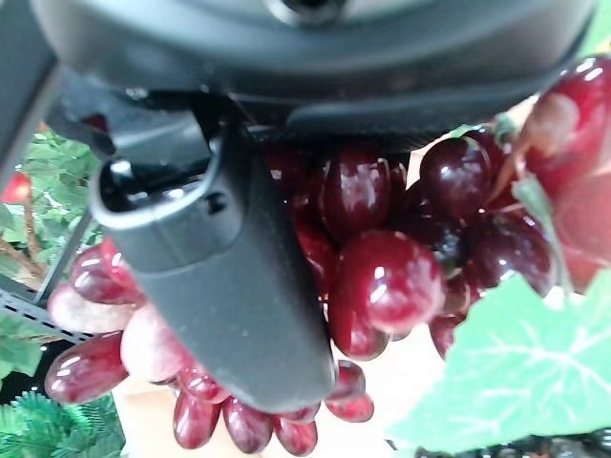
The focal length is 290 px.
(1) How distant is the surface at <315, 124> from the surface at <307, 350>?
Solution: 5.9 cm
(2) Give me the depth of the surface at <307, 350>.
Solution: 7.9 cm
(3) Can you tell how far the surface at <315, 124> is from the camera?
Solution: 6.7 cm
(4) Distance, the surface at <424, 443> to the surface at <587, 96>?
Solution: 10.9 cm
(5) The surface at <526, 339> is how far from the camera?
Solution: 7.9 cm
(6) How far is the surface at <75, 297> from me, looking through this camera?
Solution: 9.7 cm
